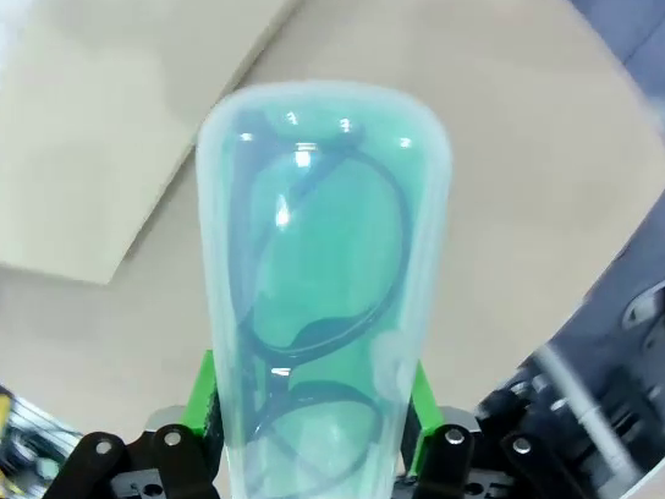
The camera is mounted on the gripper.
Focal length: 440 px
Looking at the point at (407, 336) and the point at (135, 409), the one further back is the point at (135, 409).
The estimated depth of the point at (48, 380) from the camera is 36.6 centimetres.
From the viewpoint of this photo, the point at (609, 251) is 36.2 centimetres away.
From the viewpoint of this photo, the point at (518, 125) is 30.7 centimetres away.
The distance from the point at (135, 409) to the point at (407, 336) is 37.2 centimetres.
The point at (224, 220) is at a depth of 10.4 centimetres.
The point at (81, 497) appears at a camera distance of 7.5 centimetres.
